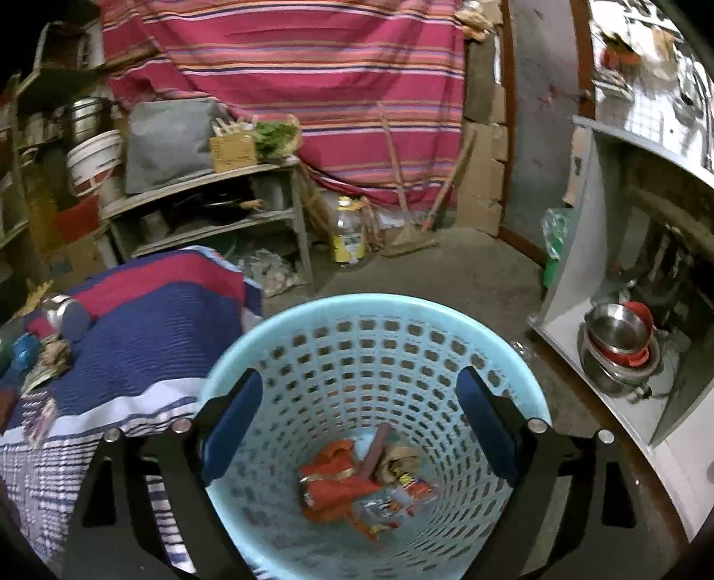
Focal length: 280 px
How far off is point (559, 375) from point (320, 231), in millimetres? 1162
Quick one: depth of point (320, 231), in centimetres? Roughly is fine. 126
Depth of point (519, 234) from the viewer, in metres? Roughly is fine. 1.38
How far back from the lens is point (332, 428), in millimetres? 341
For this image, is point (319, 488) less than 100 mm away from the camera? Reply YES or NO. NO
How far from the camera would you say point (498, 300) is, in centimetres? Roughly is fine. 106
